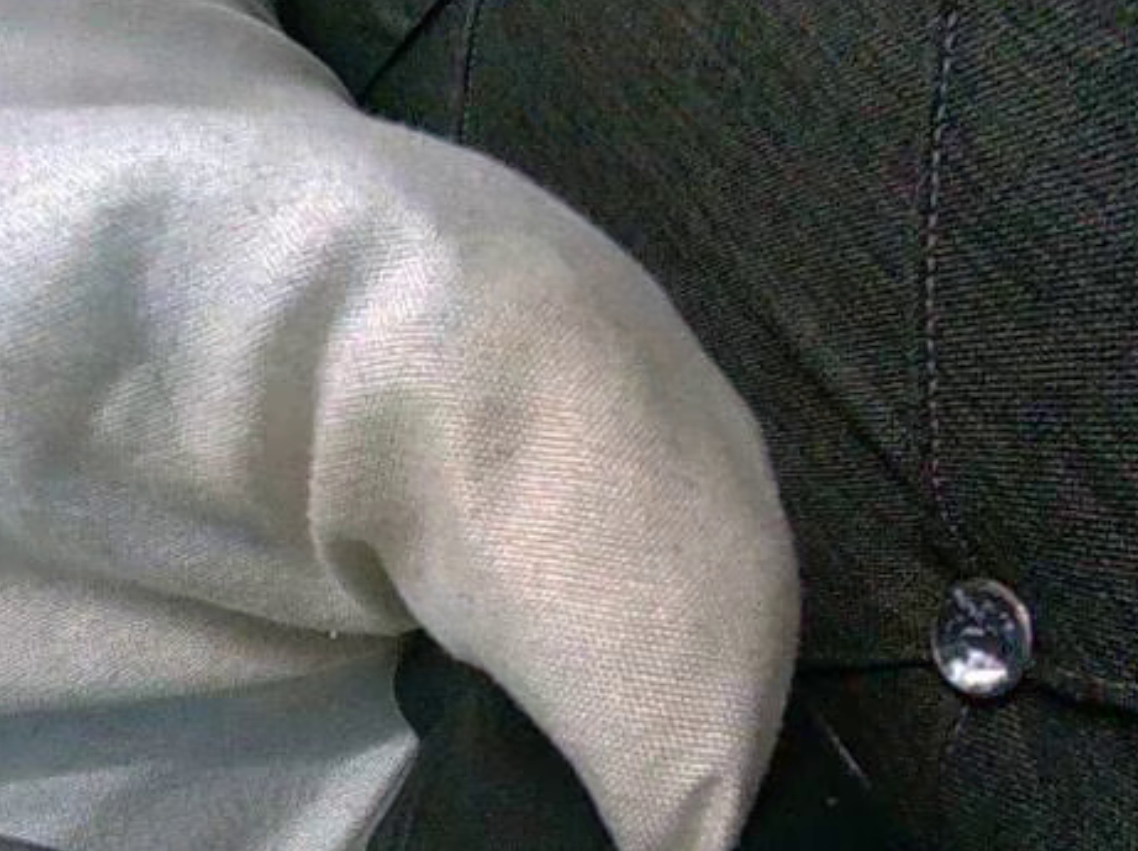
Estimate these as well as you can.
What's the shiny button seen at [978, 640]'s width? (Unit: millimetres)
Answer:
12 mm, roughly.
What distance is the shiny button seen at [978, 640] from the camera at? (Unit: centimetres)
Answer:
Depth: 11.5 cm.
